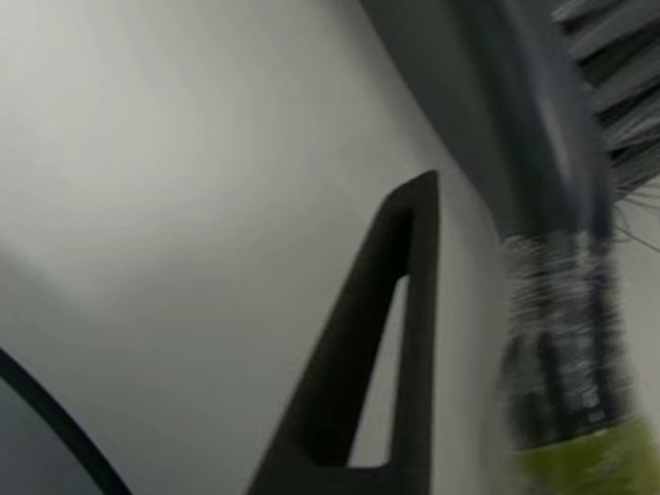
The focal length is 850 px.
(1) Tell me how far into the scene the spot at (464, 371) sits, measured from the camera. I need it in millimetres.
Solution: ~154 millimetres.
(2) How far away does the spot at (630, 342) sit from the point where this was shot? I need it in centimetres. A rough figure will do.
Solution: ~16 centimetres.
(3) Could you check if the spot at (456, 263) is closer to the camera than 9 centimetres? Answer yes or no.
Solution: No.
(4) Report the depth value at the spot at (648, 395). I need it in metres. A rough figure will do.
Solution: ~0.16 metres.
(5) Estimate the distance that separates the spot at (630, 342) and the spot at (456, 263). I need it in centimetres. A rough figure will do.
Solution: ~4 centimetres.
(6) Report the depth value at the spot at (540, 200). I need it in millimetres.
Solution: ~113 millimetres.
